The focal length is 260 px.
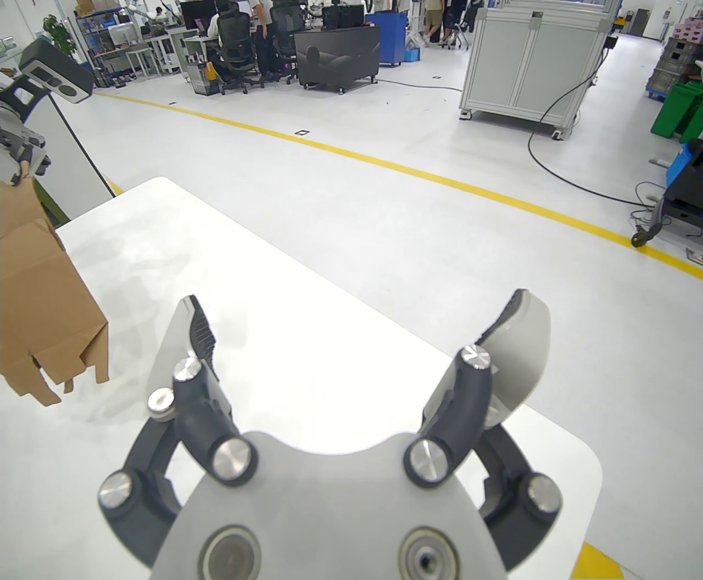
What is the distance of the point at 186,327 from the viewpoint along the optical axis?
0.098m

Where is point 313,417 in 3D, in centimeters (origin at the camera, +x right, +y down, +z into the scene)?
(-3.5, 15.7, 28.7)

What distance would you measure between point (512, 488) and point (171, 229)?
623mm

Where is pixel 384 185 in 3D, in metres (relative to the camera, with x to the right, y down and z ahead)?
(0.262, -0.602, 1.734)

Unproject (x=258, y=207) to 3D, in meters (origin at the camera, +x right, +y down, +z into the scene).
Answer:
(-0.522, -0.417, 1.592)

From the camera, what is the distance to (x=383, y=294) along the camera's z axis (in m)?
1.146

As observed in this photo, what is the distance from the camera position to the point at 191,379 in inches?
3.24

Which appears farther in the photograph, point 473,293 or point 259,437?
point 473,293

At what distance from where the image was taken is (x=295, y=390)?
308mm

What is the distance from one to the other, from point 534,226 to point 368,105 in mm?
2237

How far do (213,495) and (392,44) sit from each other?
4440 millimetres

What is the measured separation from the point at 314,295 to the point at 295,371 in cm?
11.7

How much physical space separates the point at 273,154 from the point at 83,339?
2.151 m

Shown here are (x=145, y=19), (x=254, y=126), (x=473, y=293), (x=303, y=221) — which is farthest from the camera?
(x=145, y=19)

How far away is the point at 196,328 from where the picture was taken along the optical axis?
0.333ft

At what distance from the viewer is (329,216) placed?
1516mm

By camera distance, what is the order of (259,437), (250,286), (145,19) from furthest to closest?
(145,19) → (250,286) → (259,437)

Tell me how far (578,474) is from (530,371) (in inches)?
11.28

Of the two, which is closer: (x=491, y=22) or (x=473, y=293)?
(x=473, y=293)

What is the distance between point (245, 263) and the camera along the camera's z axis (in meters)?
0.453

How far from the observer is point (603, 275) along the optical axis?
1149 mm

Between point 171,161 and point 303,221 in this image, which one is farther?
point 171,161

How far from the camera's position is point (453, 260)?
4.139ft
